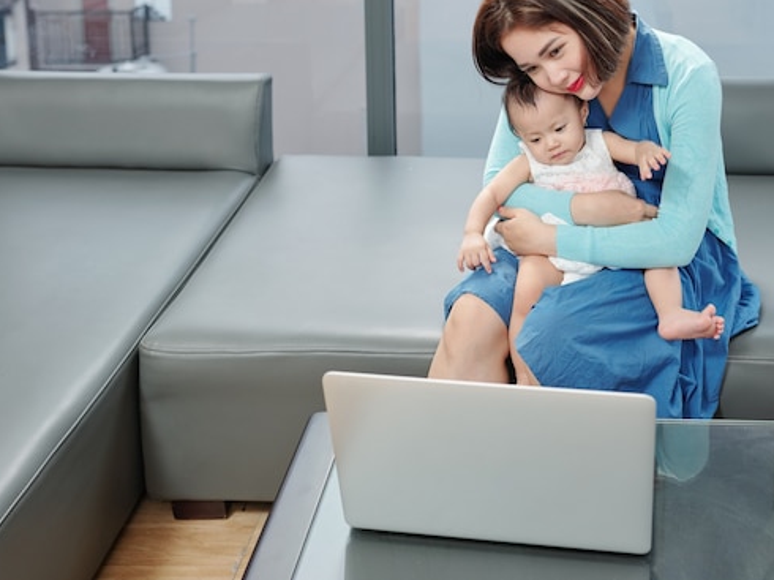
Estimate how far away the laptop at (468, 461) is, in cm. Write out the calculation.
Opposite edges: (332, 448), (655, 474)
Actual span ≈ 35.1 cm
Apparent span = √((655 - 332)² + (474 - 448)²) = 324 px
Focal length ≈ 1280 px
Depth = focal length · actual span / apparent span = 1280 · 35.1 / 324 = 138.7 cm
